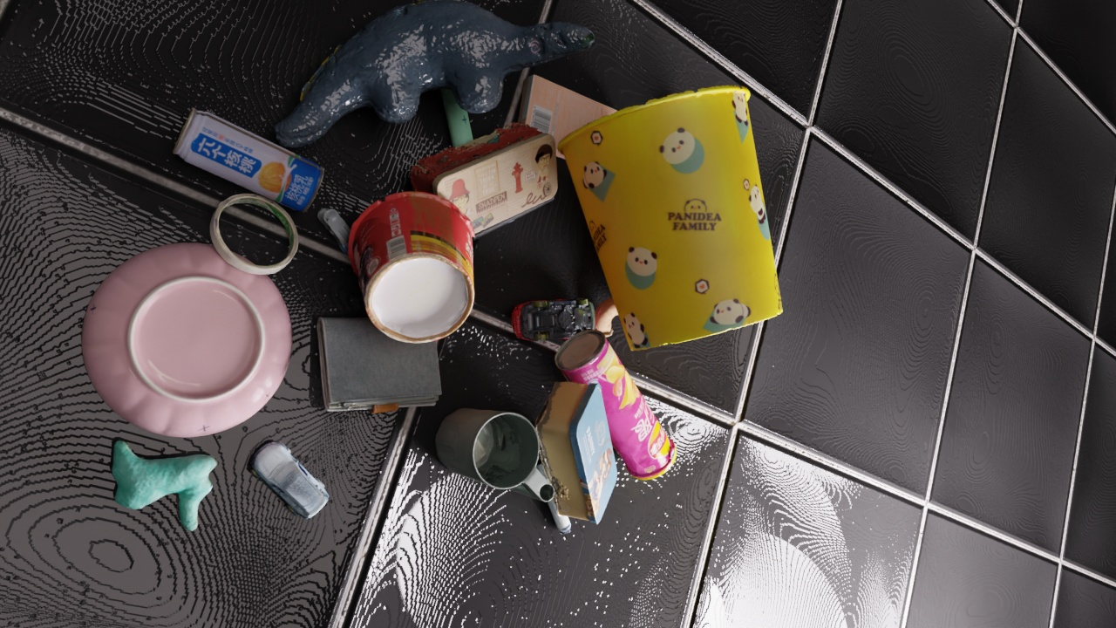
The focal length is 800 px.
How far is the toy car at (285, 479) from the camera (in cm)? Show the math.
Edges: (258, 447), (321, 510)
True size ≈ 9.1 cm
Size in pixels = √((321 − 258)² + (510 − 447)²) = 89 px
Distance = focal length × true size / size in pixels = 800 × 9.1 / 89 = 81.8 cm
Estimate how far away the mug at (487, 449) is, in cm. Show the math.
Edges: (437, 455), (554, 488)
True size ≈ 14.0 cm
Size in pixels = √((554 − 437)² + (488 − 455)²) = 122 px
Distance = focal length × true size / size in pixels = 800 × 14.0 / 122 = 91.8 cm
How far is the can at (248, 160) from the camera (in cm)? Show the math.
Edges: (181, 130), (317, 192)
True size ≈ 15.0 cm
Size in pixels = √((317 − 181)² + (192 − 130)²) = 149 px
Distance = focal length × true size / size in pixels = 800 × 15.0 / 149 = 80.5 cm
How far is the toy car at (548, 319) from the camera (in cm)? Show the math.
Edges: (511, 322), (595, 320)
True size ≈ 10.4 cm
Size in pixels = √((595 − 511)² + (322 − 320)²) = 84 px
Distance = focal length × true size / size in pixels = 800 × 10.4 / 84 = 99.0 cm
